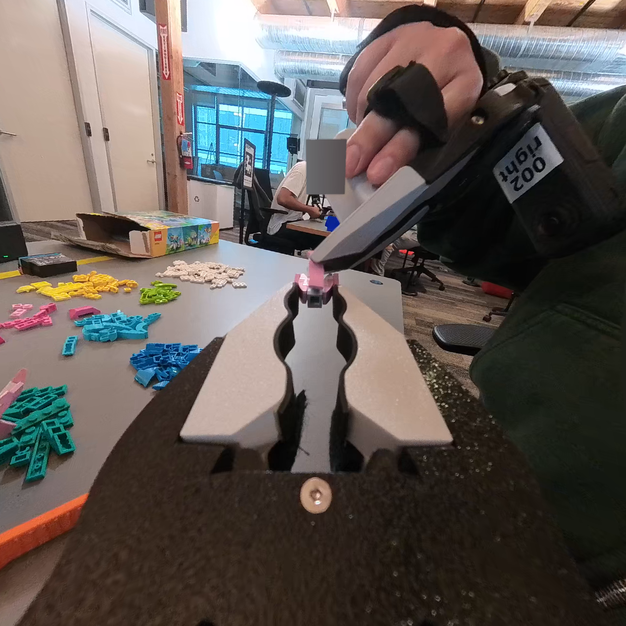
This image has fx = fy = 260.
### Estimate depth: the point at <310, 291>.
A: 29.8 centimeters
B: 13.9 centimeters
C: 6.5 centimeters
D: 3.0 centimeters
B: 13.9 centimeters

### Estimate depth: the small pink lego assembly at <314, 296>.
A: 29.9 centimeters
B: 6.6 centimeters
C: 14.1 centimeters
C: 14.1 centimeters

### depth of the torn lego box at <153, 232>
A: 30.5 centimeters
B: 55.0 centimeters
B: 55.0 centimeters

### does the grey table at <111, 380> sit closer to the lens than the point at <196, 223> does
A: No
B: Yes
B: Yes

